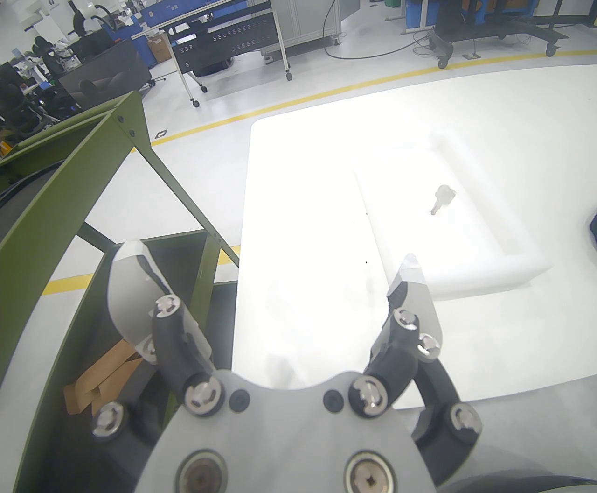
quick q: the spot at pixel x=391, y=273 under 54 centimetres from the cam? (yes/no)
Yes.
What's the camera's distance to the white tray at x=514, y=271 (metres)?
Approx. 0.226 metres.
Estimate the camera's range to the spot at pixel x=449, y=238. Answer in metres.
Approx. 0.282 metres.
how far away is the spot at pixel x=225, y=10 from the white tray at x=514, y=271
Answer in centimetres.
Approx. 318.4 centimetres.
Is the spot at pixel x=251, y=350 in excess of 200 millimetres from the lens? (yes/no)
Yes.
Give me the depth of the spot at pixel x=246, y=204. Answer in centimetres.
Approx. 41.5 centimetres.
